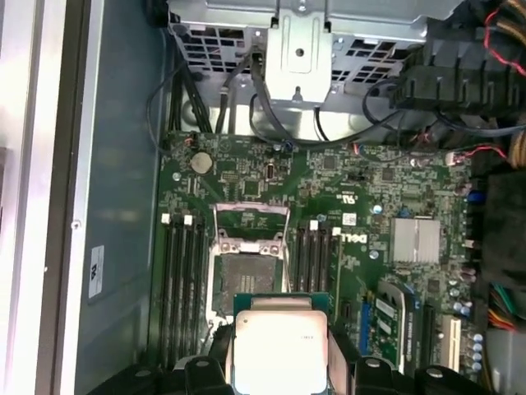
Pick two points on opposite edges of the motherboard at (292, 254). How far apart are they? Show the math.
Actual span ≈ 30.2 cm
Edges: (154, 249), (463, 261)
Span in the image = √((463 − 154)² + (261 − 249)²) = 309 px
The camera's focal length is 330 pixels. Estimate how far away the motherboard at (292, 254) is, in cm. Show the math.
Distance = focal length × actual span ÷ span in the image = 330 × 30.2 ÷ 309 = 32.3 cm
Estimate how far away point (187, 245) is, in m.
0.31
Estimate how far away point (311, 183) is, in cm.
31.8
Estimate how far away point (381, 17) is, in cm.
23.9
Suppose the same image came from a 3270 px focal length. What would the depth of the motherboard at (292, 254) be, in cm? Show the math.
Distance = focal length × actual span ÷ span in the image = 3270 × 30.2 ÷ 309 = 319.6 cm
